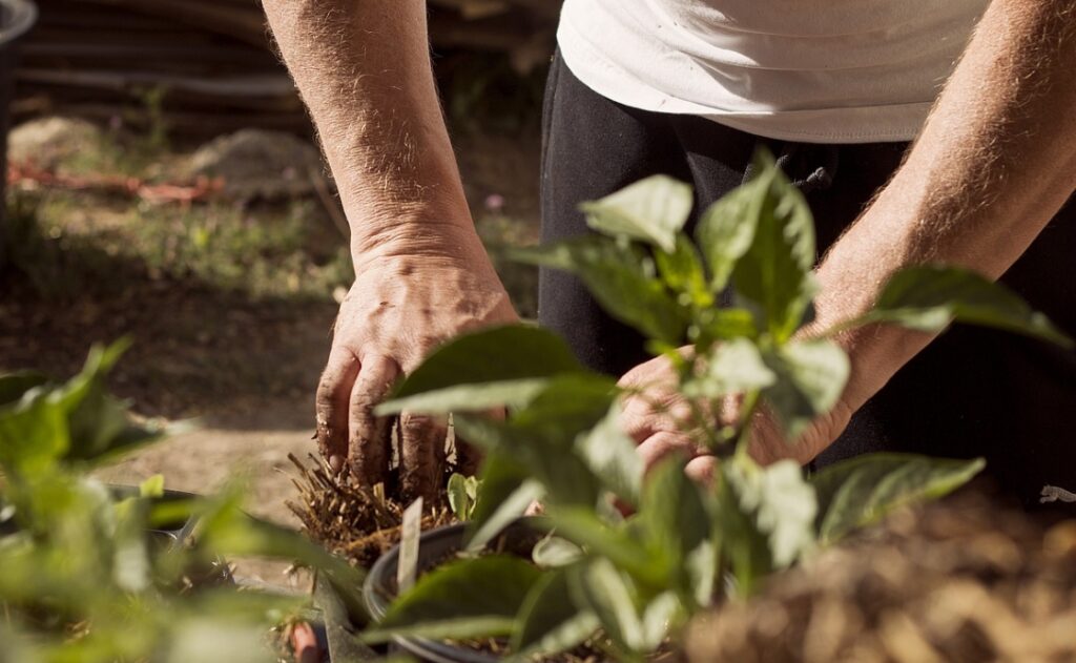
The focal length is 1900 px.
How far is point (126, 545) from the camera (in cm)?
93.2
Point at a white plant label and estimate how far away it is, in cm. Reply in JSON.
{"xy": [409, 546], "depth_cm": 113.6}
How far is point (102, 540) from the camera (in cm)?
92.9
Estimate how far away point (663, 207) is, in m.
1.013
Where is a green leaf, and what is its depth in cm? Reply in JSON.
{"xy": [492, 359], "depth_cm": 102.1}
